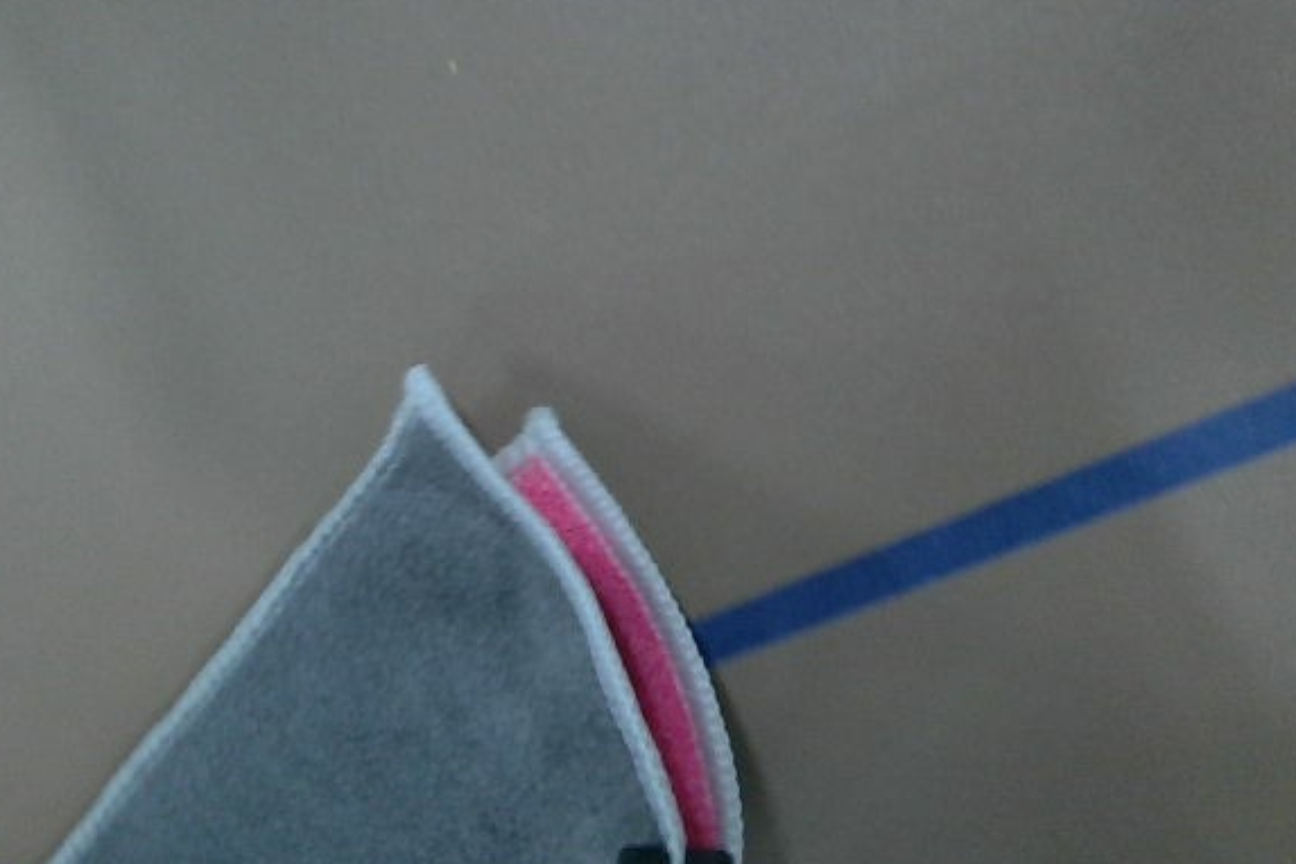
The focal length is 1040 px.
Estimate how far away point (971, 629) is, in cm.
20.2
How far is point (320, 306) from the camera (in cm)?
22.3
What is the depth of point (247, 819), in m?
0.223
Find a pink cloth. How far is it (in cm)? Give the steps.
Pixel: (643, 650)
Opposite edges: (537, 456), (720, 832)
Size in pixels = sqrt((720 - 537)**2 + (832 - 456)**2) = 418 px
Physical size ~ 7.6 cm
Distance = focal length * physical size / size in pixels = 1040 * 7.6 / 418 = 18.9 cm
